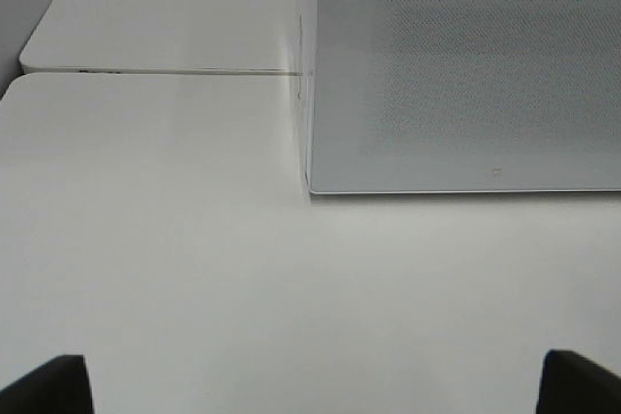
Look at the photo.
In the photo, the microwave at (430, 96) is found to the right of the gripper.
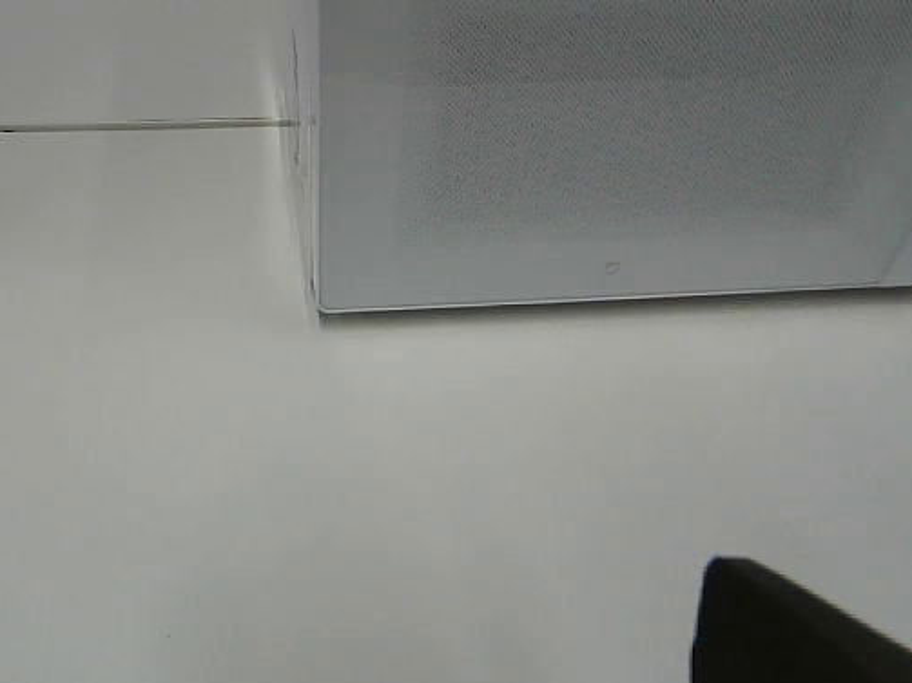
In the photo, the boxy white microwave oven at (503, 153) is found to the right of the gripper.
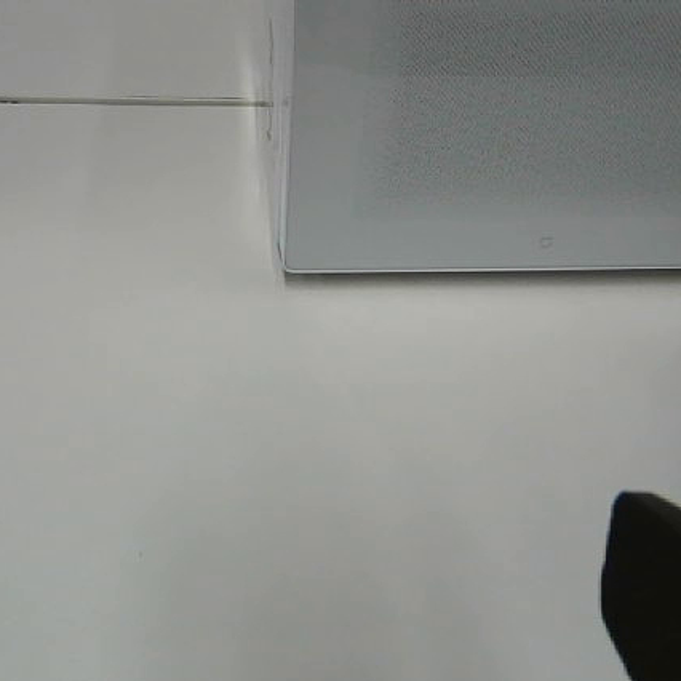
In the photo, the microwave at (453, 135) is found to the right of the gripper.
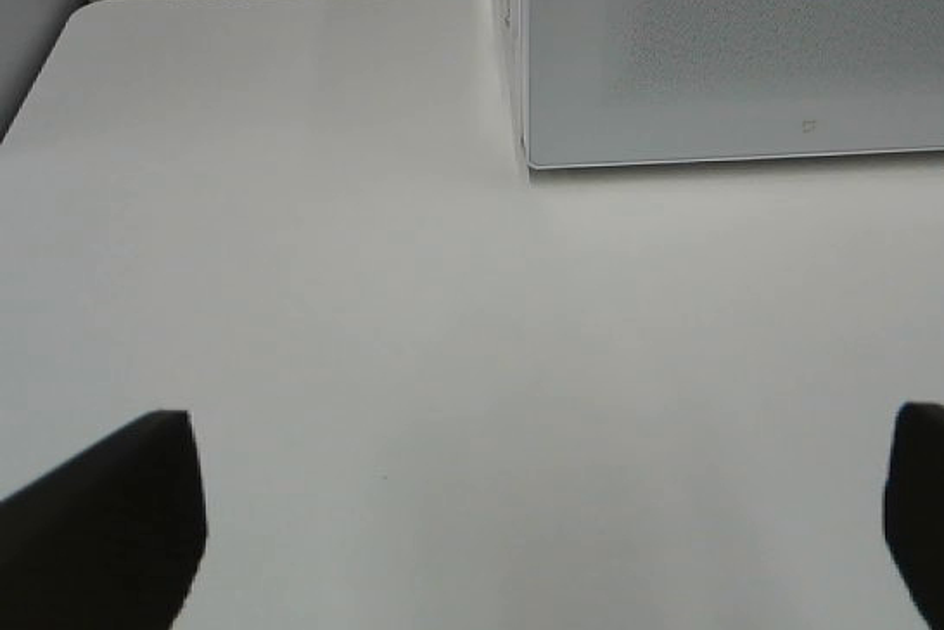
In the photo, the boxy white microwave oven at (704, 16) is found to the right of the gripper.
